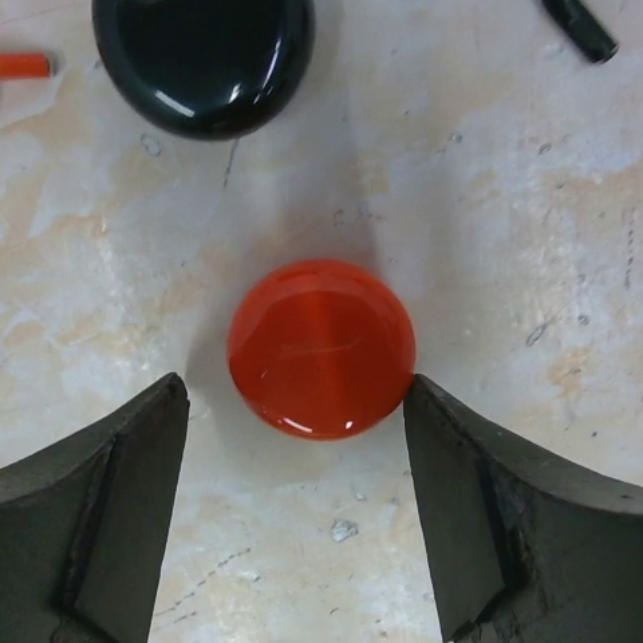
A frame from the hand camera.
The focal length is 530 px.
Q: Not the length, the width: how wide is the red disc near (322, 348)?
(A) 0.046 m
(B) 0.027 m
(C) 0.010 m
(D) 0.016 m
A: A
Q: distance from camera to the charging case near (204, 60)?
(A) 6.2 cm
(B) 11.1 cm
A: B
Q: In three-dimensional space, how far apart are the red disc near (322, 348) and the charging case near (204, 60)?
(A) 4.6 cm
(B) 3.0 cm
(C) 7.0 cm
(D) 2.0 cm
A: C
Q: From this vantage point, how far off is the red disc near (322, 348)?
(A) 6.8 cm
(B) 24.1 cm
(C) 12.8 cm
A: C
